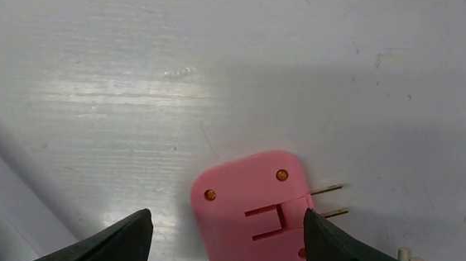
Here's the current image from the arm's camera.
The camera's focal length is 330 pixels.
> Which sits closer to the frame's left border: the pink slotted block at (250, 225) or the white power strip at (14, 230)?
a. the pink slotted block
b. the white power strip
b
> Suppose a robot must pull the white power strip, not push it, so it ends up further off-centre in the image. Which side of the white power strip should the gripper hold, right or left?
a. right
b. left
b
